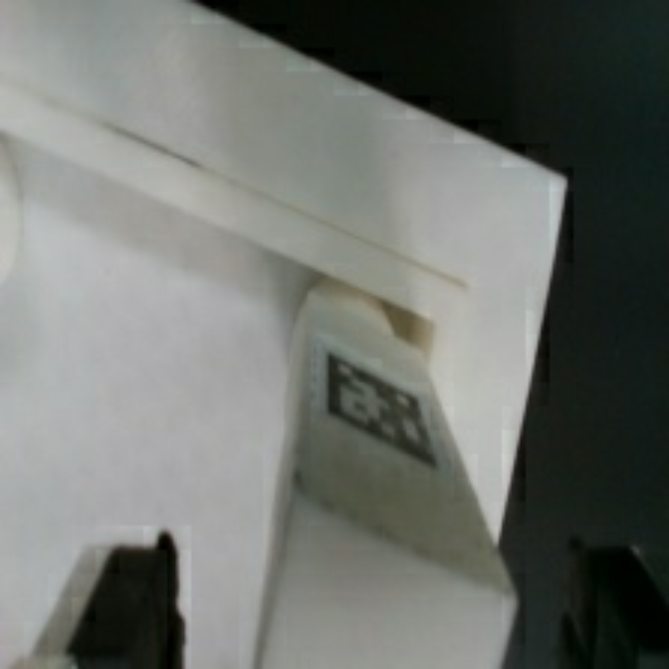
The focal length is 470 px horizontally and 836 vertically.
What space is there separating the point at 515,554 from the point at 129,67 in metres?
0.144

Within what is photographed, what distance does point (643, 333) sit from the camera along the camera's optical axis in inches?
5.97

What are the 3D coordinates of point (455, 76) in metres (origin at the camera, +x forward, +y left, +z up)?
(0.140, -0.034, 0.042)

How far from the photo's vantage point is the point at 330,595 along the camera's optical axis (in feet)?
0.226

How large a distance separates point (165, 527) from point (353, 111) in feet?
0.329

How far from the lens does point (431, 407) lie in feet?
0.342

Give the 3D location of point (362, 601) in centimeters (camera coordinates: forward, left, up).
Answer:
(6.9, -0.3, -2.2)

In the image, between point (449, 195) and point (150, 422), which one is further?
point (150, 422)

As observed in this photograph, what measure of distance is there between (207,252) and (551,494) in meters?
0.120

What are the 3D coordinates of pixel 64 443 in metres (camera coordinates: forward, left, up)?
(0.151, 0.088, -0.021)

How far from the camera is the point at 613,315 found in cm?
15.1

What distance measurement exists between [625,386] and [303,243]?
0.111 metres

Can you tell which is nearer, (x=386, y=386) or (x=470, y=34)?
(x=386, y=386)

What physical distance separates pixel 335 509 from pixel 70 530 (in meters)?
0.126

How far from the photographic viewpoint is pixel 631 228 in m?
0.147

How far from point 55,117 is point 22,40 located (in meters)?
0.013

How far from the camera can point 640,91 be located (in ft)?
0.464

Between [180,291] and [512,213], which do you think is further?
[180,291]

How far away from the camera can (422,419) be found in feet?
0.323

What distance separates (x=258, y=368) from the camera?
0.148 metres

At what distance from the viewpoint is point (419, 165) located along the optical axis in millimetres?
115
